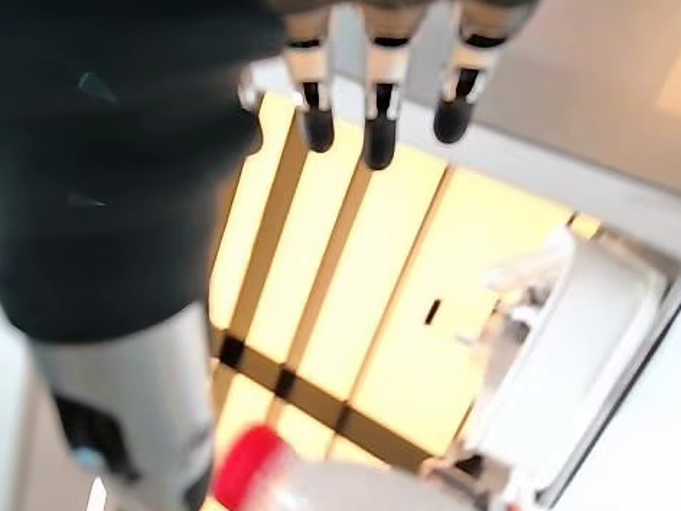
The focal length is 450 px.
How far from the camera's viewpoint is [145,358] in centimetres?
7.2

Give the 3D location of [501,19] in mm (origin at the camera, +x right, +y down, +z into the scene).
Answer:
(31, -45, 90)

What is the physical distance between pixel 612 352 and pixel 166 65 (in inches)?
20.88

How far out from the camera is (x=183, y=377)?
78mm

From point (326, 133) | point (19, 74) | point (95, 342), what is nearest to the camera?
point (19, 74)

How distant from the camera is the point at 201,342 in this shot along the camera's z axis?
0.259 feet

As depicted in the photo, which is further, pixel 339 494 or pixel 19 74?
pixel 339 494

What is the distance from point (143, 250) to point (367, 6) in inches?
2.08

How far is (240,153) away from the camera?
0.064m

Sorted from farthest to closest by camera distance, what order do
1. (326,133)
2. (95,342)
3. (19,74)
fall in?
(326,133)
(95,342)
(19,74)

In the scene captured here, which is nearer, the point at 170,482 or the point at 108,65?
the point at 108,65

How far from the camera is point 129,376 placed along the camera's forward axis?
0.237 feet

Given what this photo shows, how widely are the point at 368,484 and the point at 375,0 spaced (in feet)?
0.501

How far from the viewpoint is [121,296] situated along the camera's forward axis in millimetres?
65

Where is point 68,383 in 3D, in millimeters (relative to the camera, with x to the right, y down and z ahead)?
(-44, 21, 72)

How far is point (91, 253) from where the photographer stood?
0.060m

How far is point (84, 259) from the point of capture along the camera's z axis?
61 mm

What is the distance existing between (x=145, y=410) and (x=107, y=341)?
0.053ft

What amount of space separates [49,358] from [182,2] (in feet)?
0.184

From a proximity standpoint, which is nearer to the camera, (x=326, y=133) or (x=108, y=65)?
(x=108, y=65)

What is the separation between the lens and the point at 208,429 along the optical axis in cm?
9.0

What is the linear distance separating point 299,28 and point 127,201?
0.067 metres

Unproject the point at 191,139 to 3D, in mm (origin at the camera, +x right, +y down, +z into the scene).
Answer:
(-19, -15, 58)
